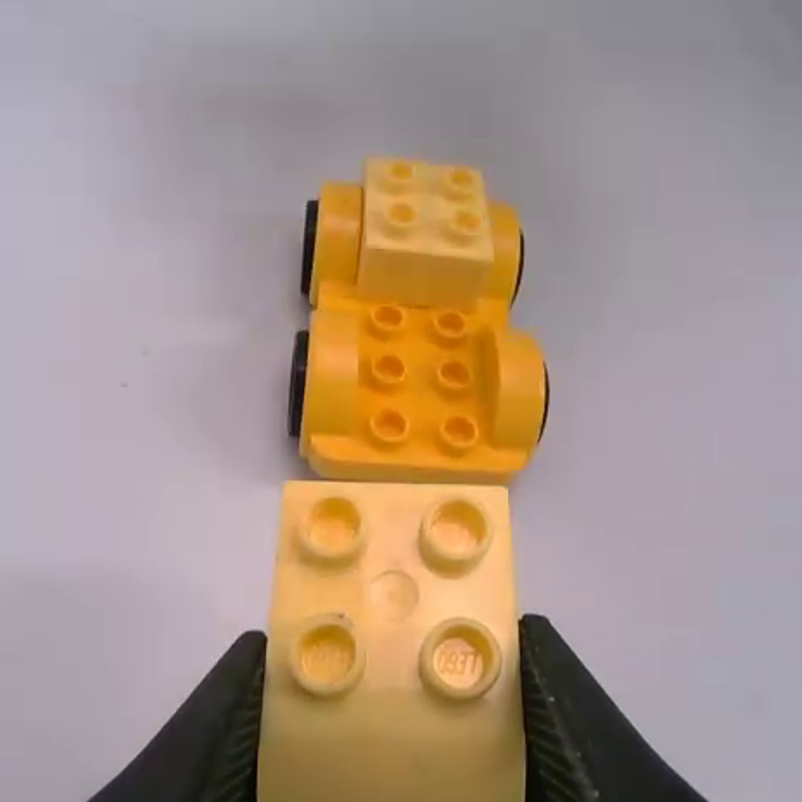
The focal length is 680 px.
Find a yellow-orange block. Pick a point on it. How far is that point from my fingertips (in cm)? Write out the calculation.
Where the fingertips would meet: pixel (374, 666), depth ≈ 9.5 cm
Yellow-orange block: pixel (393, 681), depth ≈ 8.4 cm
Ahead = object depth − fingertip depth = 8.4 − 9.5 = -1.1 cm
Right of the fingertips ≈ 0.2 cm
Down from the fingertips ≈ -0.2 cm
Distance = √(ahead² + right² + down²) = √((-1.1)² + 0.2² + (-0.2)²) = 1.1 cm
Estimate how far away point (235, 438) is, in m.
0.172
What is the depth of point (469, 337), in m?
0.173
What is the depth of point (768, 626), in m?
0.167
